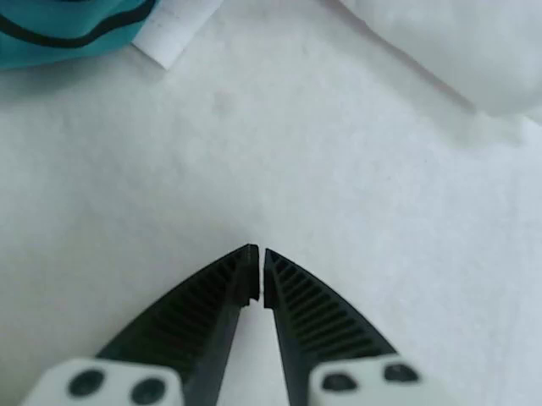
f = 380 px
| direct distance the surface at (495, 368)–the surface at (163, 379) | 4.7 in. |
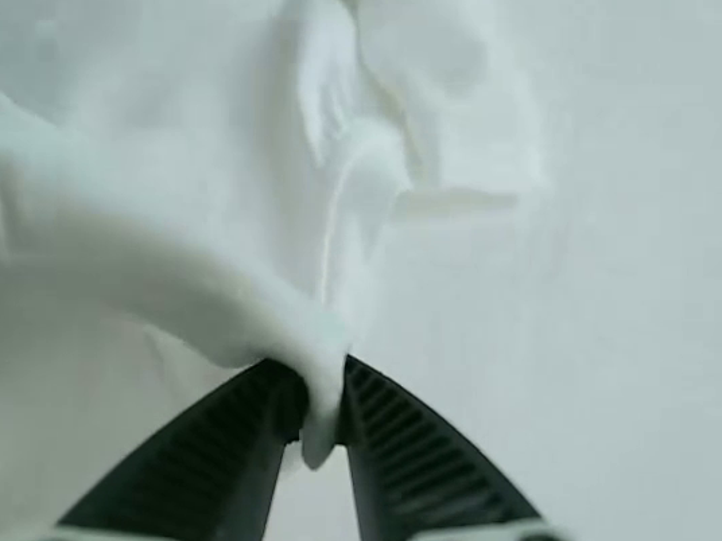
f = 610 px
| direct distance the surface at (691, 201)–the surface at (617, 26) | 3.1 in. |
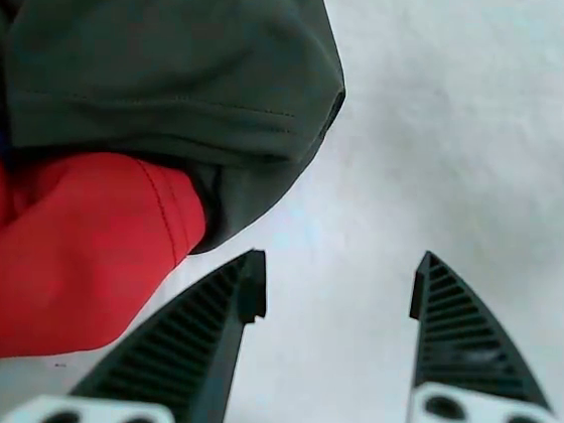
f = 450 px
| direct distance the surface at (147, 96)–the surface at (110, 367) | 4.2 in. |
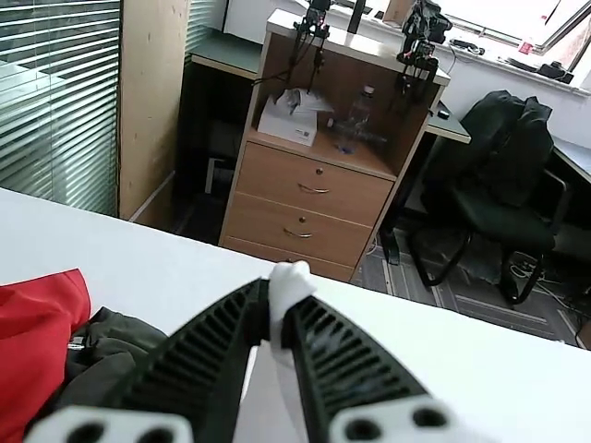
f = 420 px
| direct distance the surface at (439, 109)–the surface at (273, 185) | 37.4 in. |
